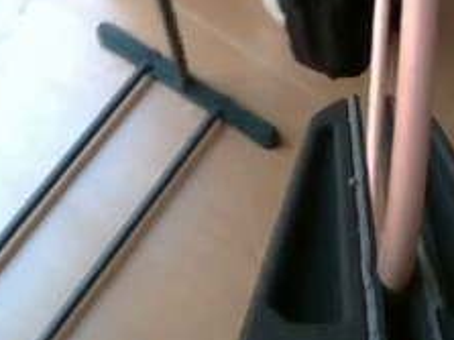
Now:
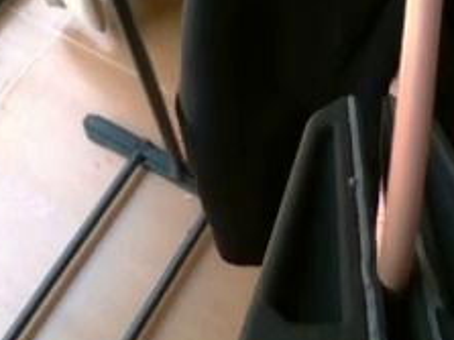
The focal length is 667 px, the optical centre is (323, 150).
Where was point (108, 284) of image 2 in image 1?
[112, 179]
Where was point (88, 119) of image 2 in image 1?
[102, 27]
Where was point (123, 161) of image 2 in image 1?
[132, 69]
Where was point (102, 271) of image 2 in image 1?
[107, 168]
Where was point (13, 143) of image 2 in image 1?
[31, 43]
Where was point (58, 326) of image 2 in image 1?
[63, 213]
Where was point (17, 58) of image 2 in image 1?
out of view
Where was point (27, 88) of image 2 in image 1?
out of view
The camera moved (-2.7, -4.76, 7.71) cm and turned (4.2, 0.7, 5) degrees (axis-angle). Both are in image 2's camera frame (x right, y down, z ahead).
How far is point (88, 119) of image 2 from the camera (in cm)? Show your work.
Same point in image 1: (102, 27)
Lens distortion: small
Without the rotation = (102, 27) rotated by (-4.2, -0.7, -5) degrees = (87, 96)
Parallax in y = 96 - 119 = -23 px
Pixels from centre = 96 - 150 = -54 px
Depth = (focal length × move down - pixels from centre × move ahead) / parallax = (667 × (-4.76) - (-54) × 7.71) / (-23) = (-3174.92 - (-416.34)) / (-23) = -2758.58 / (-23) = 119.9 cm
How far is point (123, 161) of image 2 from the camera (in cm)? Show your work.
Same point in image 1: (132, 69)
Lens distortion: small
Without the rotation = (132, 69) rotated by (-4.2, -0.7, -5) degrees = (120, 135)
Parallax in y = 135 - 161 = -26 px
Pixels from centre = 135 - 150 = -15 px
Depth = (focal length × move down - pixels from centre × move ahead) / parallax = (667 × (-4.76) - (-15) × 7.71) / (-26) = (-3174.92 - (-115.65)) / (-26) = -3059.27 / (-26) = 117.7 cm
